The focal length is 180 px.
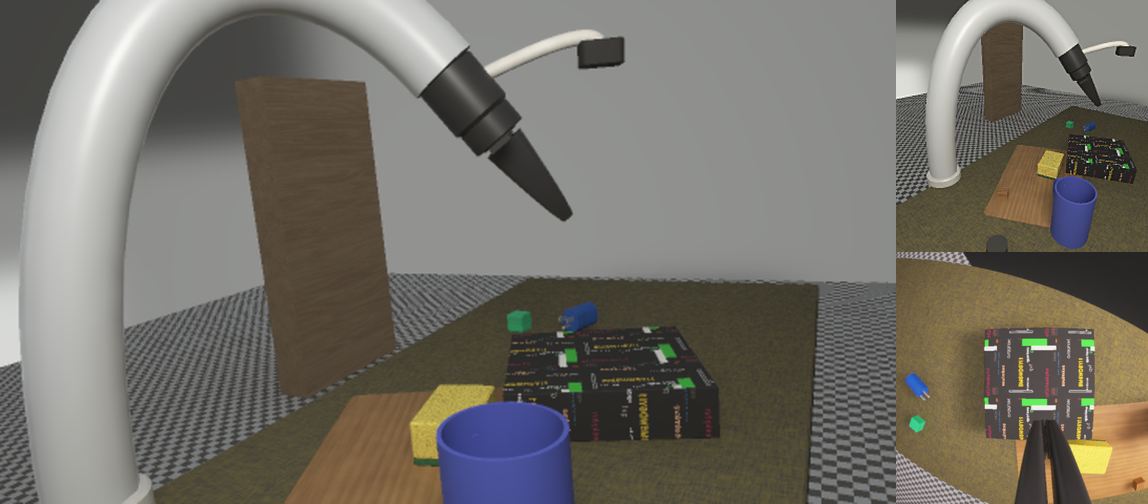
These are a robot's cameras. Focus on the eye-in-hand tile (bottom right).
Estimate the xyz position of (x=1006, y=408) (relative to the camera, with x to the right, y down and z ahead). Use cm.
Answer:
(-2.5, 5.0, 28.9)

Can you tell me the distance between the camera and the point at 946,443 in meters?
0.356

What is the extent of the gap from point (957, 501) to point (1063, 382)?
1.709m

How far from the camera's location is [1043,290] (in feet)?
1.070

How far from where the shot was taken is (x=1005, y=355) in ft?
0.942

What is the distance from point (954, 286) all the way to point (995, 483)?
0.447m

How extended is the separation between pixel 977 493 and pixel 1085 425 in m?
0.300

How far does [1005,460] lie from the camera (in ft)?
1.124

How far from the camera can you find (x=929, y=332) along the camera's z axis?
1.161ft

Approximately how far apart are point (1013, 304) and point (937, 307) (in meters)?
0.175

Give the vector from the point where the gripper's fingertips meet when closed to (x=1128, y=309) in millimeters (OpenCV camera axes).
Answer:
(424, -327, 474)

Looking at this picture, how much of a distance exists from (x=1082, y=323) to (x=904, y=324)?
41.1 centimetres

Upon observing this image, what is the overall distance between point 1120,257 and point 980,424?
1.847ft

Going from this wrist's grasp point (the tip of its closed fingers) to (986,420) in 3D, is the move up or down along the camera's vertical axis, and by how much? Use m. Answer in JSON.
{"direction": "down", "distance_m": 0.035}

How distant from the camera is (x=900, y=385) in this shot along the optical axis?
1.201 feet

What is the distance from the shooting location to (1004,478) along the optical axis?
0.344 metres

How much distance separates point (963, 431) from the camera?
1.150 ft

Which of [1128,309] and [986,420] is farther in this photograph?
[1128,309]

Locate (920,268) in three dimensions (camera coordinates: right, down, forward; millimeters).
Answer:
(-275, -287, 356)

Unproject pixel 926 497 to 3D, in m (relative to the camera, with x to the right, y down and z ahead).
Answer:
(-1.011, 1.220, 1.369)

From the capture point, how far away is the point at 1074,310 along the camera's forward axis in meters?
0.321
